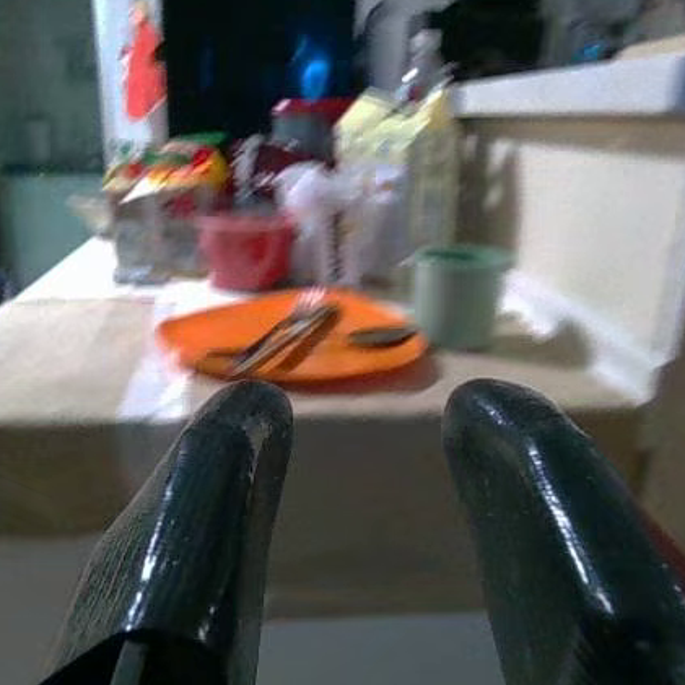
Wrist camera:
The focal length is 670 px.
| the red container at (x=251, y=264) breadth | 0.103 m |
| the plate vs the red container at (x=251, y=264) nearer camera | the plate |
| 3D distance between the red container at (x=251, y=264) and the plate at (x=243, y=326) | 0.162 m |
